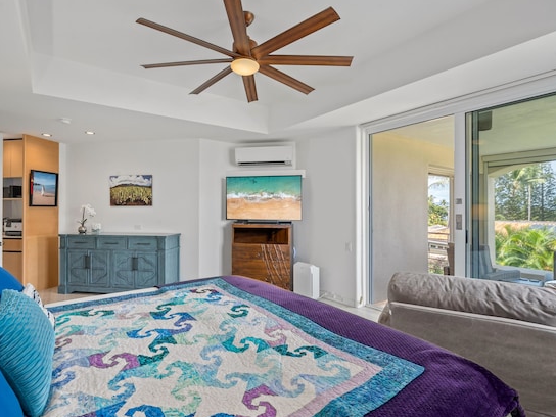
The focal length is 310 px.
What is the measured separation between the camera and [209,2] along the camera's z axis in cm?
206

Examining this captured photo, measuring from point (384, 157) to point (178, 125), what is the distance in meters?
2.79

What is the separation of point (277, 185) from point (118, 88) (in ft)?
7.85

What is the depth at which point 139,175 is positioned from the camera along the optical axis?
15.6 feet

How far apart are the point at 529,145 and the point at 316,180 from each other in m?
2.44

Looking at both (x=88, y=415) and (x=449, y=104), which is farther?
(x=449, y=104)

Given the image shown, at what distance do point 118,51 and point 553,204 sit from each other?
382 centimetres

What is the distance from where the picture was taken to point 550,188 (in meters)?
2.56

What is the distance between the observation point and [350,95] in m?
3.22

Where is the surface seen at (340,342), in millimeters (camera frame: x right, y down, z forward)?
(258, 558, 1308)

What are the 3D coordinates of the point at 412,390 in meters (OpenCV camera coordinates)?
(0.42, 0.57, 0.99)

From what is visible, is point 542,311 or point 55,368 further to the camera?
point 542,311

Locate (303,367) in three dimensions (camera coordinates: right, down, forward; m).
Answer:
(0.09, 0.57, 1.12)

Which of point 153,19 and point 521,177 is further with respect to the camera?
point 521,177

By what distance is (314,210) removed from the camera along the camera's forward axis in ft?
15.2

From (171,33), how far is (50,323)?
160 centimetres

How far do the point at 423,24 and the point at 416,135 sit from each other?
7.07 feet

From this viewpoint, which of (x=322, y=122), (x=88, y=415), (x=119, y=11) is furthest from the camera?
(x=322, y=122)

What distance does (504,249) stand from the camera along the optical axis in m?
2.85

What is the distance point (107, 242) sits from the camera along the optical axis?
4.32 m

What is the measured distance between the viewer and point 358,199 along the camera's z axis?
4.04 meters

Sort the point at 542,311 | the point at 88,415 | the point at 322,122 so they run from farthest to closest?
the point at 322,122 > the point at 542,311 > the point at 88,415

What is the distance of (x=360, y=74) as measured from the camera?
309cm
